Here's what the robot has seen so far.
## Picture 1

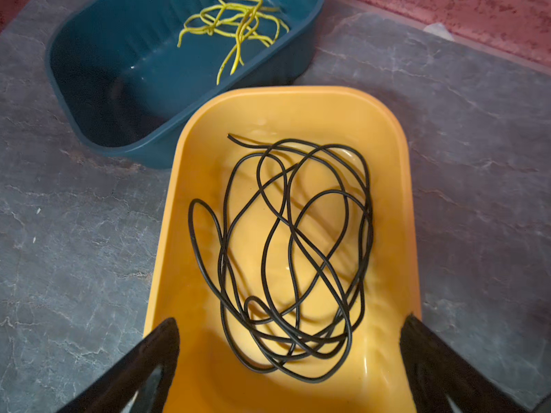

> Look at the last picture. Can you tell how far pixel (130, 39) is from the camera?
10.4 in
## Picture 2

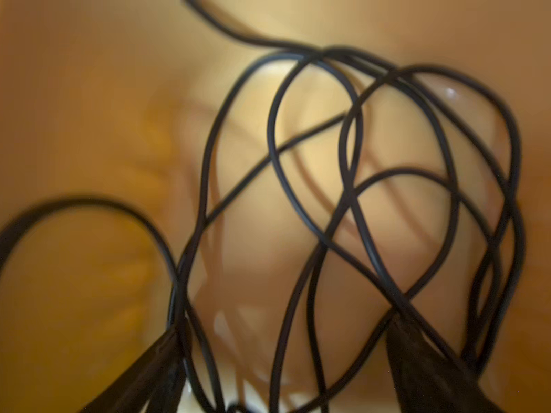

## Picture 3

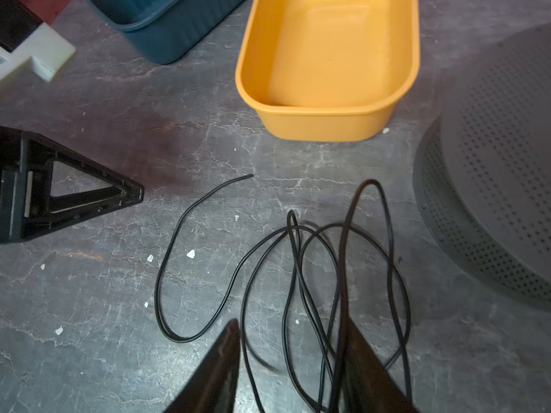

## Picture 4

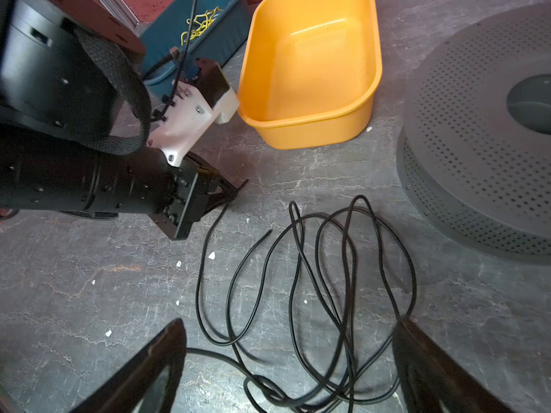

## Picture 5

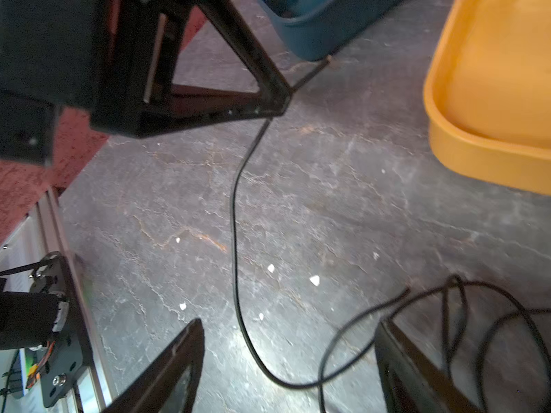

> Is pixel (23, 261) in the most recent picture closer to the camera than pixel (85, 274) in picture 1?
no
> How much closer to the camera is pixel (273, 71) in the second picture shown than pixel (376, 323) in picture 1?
3.1 in
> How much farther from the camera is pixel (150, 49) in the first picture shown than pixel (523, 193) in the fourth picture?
5.2 in
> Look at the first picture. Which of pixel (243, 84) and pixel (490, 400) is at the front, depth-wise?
pixel (490, 400)
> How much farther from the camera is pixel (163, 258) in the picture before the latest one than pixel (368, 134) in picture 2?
8.5 in
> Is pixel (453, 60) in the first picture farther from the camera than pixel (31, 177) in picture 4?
yes
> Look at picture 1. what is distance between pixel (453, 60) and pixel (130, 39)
13.7 in
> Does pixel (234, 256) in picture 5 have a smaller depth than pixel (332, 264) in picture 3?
no
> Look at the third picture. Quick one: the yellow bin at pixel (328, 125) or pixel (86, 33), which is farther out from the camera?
pixel (86, 33)
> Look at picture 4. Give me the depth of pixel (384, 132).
10.6 in
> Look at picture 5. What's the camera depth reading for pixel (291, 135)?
11.6 in
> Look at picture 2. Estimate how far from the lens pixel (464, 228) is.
3.9 in
